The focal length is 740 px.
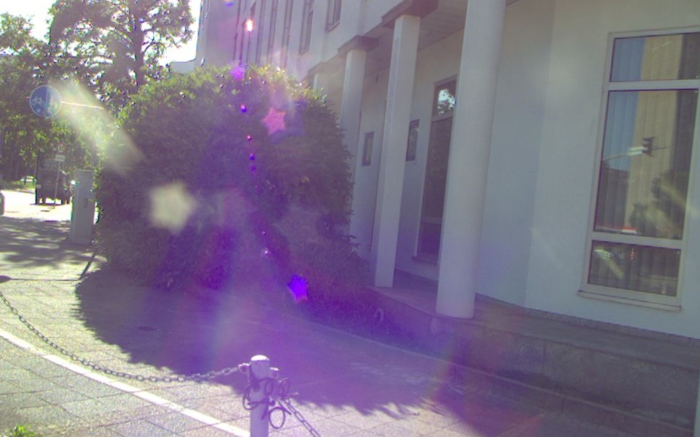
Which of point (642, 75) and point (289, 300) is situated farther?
point (289, 300)

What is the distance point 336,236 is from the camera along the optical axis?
1045 cm

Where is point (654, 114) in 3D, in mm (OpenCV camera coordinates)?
(3099, -1032, 8073)

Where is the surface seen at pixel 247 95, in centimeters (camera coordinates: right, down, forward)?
(-143, -163, 1003)

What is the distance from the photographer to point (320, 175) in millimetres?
9770

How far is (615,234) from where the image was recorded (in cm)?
824

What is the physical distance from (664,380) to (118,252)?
7946 millimetres

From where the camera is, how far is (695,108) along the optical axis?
788cm

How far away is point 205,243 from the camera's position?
934 cm

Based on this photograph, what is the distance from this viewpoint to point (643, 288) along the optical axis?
8039 millimetres

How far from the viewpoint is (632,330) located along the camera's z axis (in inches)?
311

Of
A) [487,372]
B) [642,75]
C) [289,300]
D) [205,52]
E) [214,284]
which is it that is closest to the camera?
[487,372]

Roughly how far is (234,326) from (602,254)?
4055 millimetres

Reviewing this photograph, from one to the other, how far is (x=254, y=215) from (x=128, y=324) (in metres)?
2.26

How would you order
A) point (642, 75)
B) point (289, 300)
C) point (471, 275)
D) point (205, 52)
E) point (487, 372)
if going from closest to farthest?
point (487, 372) < point (471, 275) < point (642, 75) < point (289, 300) < point (205, 52)

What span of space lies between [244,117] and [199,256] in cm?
184

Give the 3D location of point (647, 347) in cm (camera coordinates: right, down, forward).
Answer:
(272, 116, 728)

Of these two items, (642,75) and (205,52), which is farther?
(205,52)

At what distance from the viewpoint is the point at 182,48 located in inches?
1203

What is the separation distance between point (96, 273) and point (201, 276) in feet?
8.59

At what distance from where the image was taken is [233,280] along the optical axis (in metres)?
10.0

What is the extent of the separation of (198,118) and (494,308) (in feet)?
14.4

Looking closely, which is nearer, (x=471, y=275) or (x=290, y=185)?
(x=471, y=275)
